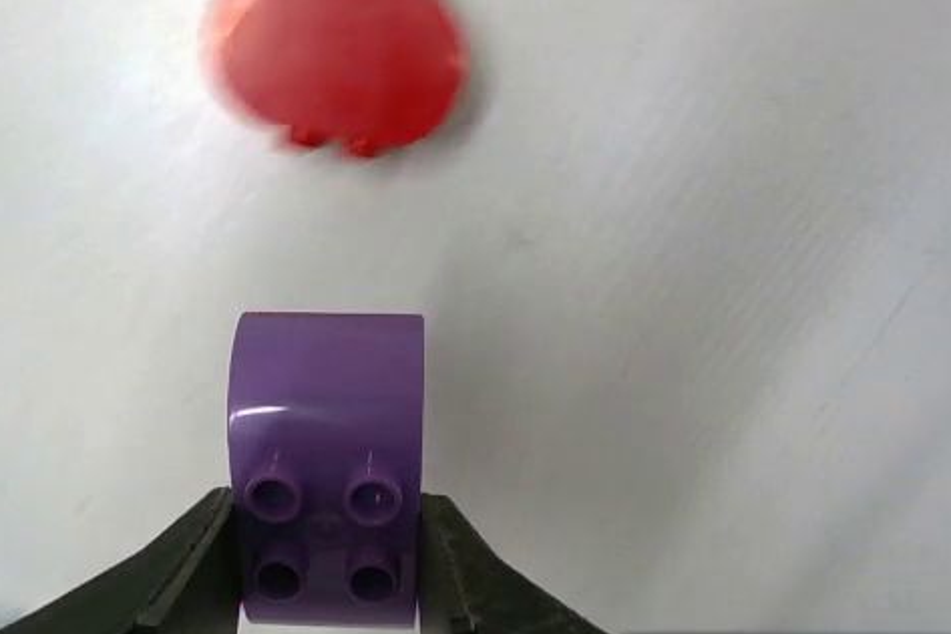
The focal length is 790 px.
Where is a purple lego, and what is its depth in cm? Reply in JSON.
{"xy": [326, 385], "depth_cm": 12.6}
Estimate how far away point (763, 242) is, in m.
0.228
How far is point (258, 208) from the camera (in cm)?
23.7
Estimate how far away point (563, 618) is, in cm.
8.7
